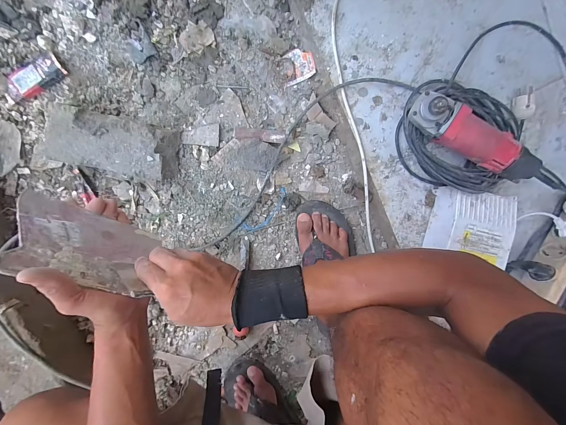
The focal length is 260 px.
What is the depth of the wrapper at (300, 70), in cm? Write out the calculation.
Edges: (295, 48), (295, 84)
Real size ≈ 7.1 cm
Size in pixels = 84 - 48 = 36 px
Depth = focal length * real size / size in pixels = 260 * 7.1 / 36 = 51.3 cm
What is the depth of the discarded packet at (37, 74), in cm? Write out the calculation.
Edges: (6, 96), (59, 62)
Real size ≈ 11.3 cm
Size in pixels = sqrt((59 - 6)^2 + (96 - 62)^2) = 63 px
Depth = focal length * real size / size in pixels = 260 * 11.3 / 63 = 46.6 cm
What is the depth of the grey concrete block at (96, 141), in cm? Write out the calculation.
Edges: (44, 128), (161, 158)
Real size ≈ 22.5 cm
Size in pixels = sqrt((161 - 44)^2 + (158 - 128)^2) = 121 px
Depth = focal length * real size / size in pixels = 260 * 22.5 / 121 = 48.3 cm
